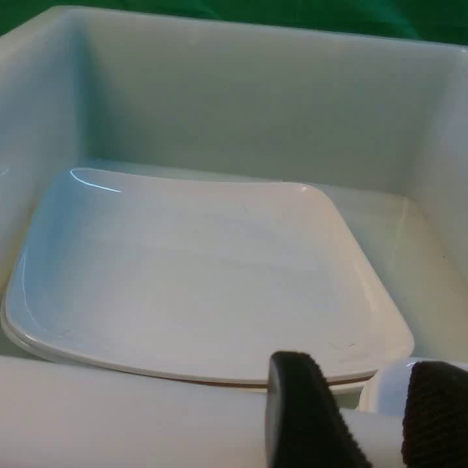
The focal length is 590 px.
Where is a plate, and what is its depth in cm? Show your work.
Pixel: (182, 277)
Opposite edges: (16, 266), (386, 292)
Apparent size = sqrt((386 - 16)^2 + (292 - 266)^2) = 371 px
Real size ≈ 23.7 cm
Distance = focal length * real size / apparent size = 590 * 23.7 / 371 = 37.7 cm
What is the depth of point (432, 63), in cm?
52.0
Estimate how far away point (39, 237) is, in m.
0.407
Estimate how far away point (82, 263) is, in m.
0.401
